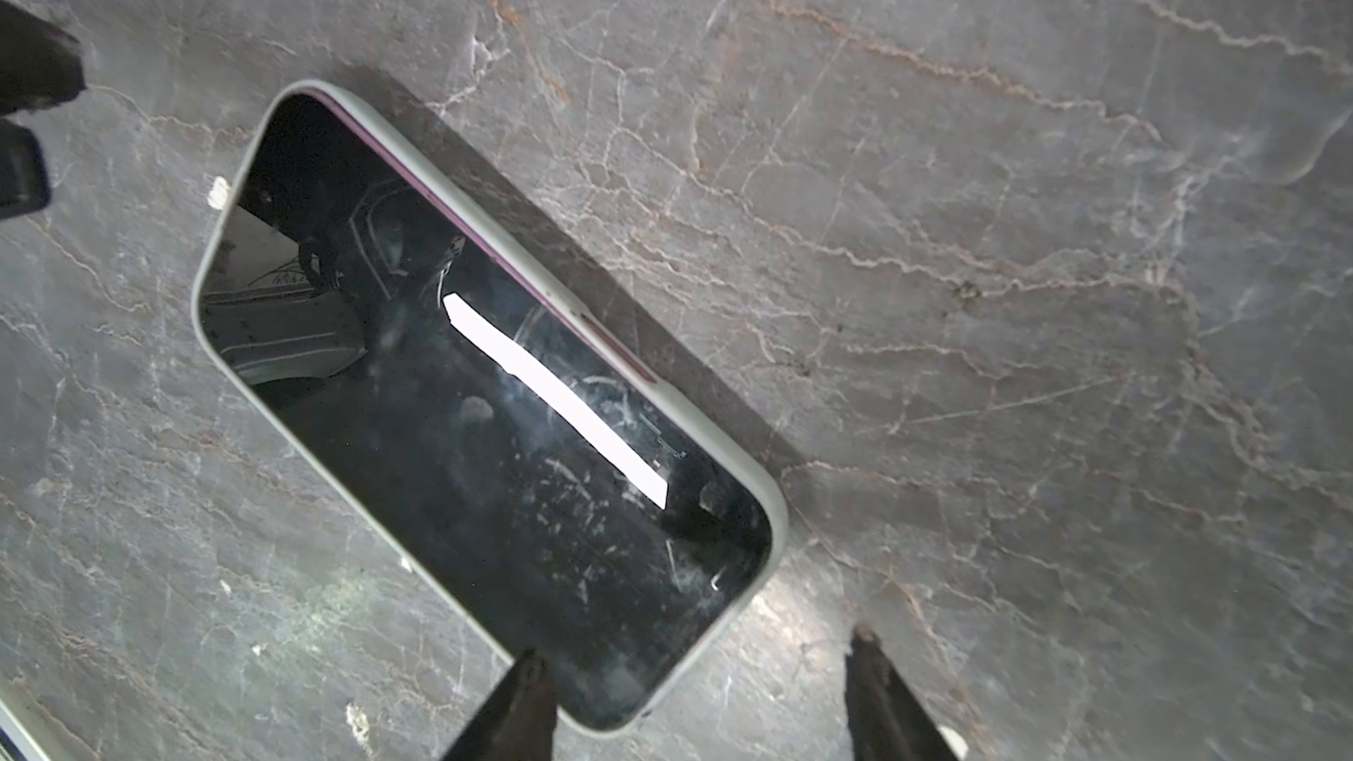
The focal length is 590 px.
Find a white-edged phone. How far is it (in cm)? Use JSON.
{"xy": [566, 496], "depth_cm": 13.1}
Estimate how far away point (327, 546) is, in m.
0.166
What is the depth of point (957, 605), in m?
0.120
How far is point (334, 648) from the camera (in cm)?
16.9
